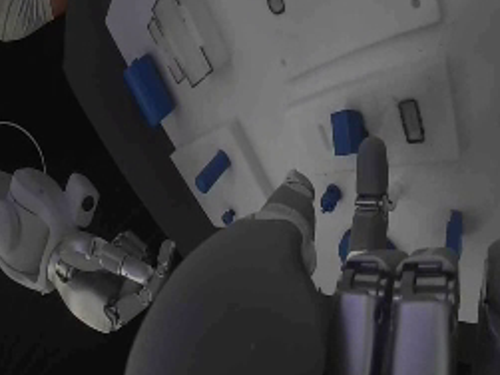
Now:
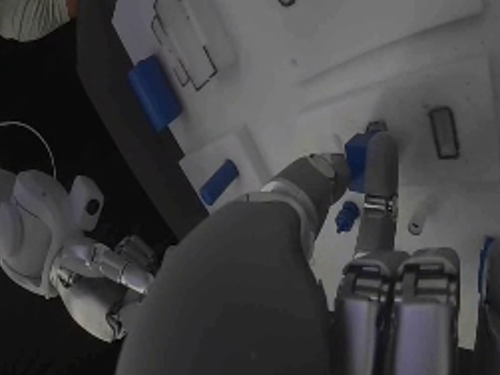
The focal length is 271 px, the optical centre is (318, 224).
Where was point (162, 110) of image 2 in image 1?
[156, 106]
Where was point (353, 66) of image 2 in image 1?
[334, 66]
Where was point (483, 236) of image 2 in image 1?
[448, 210]
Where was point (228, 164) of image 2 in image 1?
[220, 155]
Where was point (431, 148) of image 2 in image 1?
[401, 134]
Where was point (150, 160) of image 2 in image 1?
[139, 155]
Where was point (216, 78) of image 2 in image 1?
[211, 76]
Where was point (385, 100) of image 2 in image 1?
[362, 95]
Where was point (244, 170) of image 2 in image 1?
[235, 160]
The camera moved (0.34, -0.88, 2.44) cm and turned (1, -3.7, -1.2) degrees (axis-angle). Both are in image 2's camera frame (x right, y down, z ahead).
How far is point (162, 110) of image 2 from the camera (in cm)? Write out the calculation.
Same point in image 1: (156, 106)
Lens distortion: too large to triangulate
Depth ≈ 23.1 cm
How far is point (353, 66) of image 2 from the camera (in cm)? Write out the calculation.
Same point in image 1: (334, 66)
Lens distortion: too large to triangulate
Depth ≈ 13.6 cm
